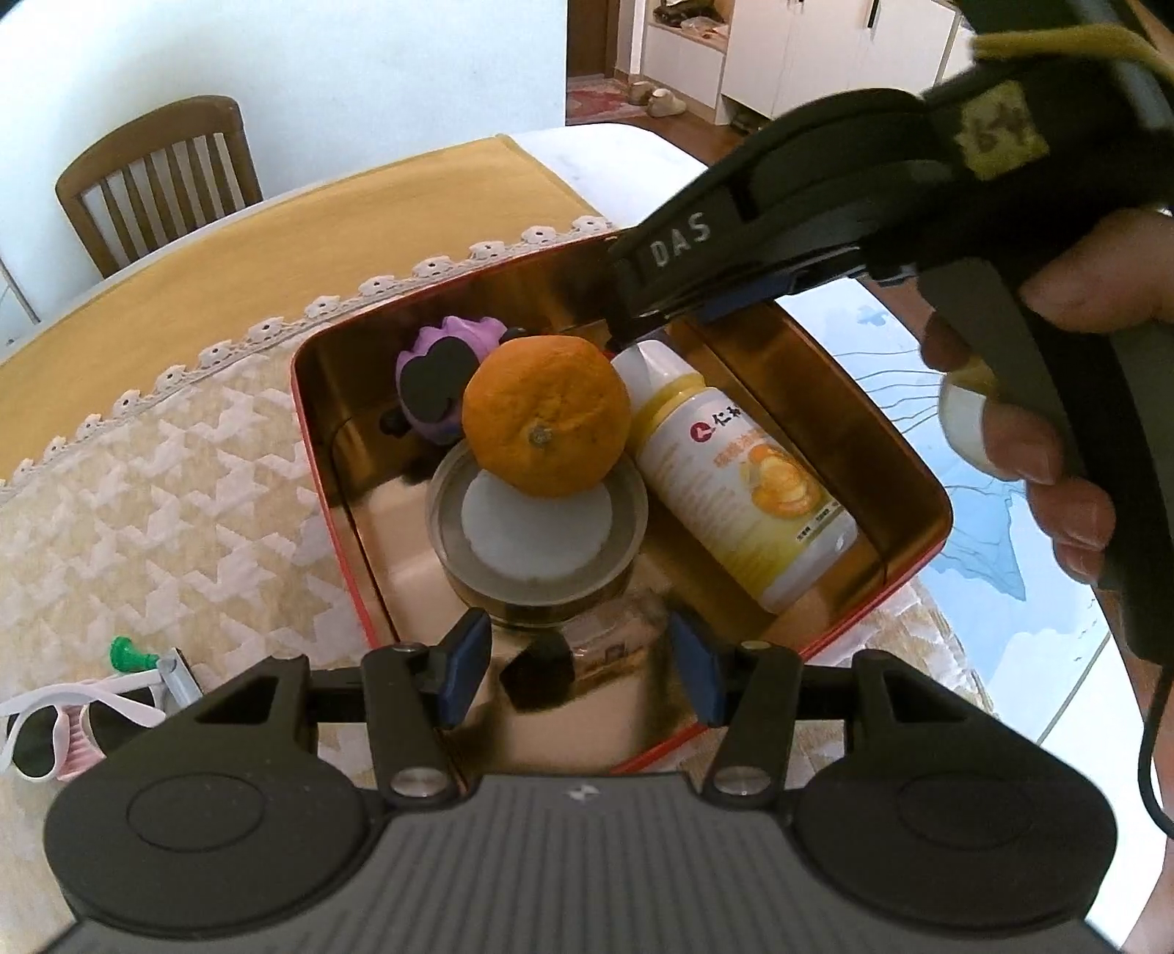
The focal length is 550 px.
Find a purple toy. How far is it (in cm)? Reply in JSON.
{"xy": [434, 372], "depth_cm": 18.8}
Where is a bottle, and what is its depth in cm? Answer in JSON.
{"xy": [768, 521], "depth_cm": 16.6}
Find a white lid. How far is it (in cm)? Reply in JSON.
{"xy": [646, 365], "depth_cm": 19.6}
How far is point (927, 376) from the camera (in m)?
0.281
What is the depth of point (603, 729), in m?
0.178
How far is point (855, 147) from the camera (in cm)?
6.6
